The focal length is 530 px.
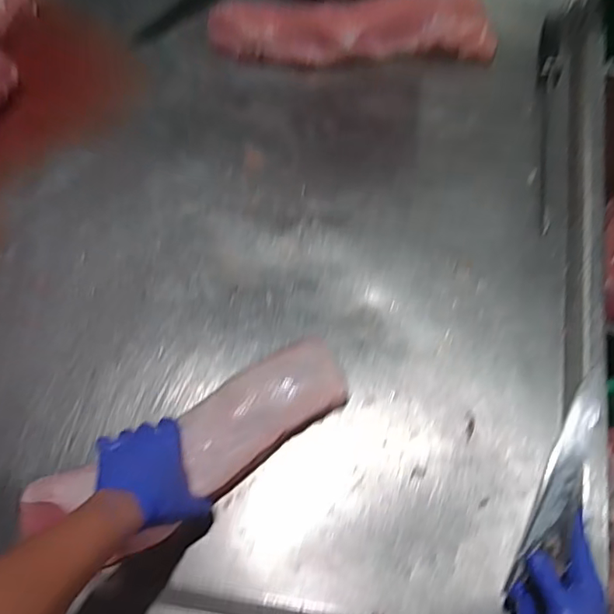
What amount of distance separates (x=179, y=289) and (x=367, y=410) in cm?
32.3

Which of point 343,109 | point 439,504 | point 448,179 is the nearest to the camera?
point 439,504

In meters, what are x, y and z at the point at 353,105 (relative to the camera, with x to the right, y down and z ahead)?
(0.083, -0.332, 0.930)

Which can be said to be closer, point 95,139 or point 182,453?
point 182,453

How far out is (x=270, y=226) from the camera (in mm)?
828

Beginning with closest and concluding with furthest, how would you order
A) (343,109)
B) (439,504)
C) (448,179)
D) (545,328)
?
(439,504) → (545,328) → (448,179) → (343,109)

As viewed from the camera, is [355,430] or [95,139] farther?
[95,139]

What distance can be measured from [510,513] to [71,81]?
0.987 m

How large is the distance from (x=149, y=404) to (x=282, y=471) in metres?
0.200

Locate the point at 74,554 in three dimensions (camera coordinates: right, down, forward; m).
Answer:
(-0.198, 0.214, 0.452)

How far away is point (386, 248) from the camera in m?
0.787

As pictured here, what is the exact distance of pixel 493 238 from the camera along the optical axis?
0.774m

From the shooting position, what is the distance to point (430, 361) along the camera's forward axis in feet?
2.284

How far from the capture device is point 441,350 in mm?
703

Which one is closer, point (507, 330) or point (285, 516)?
point (285, 516)

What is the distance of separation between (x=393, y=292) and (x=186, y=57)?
581mm

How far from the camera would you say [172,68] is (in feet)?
3.269

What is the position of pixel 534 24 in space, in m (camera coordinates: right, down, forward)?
(0.403, -0.489, 0.957)

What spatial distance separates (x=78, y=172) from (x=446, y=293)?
1.978 ft

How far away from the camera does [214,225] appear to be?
0.838 m

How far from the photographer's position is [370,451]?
0.653 m

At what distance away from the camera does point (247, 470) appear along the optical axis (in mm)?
637

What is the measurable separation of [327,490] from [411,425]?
0.136 m
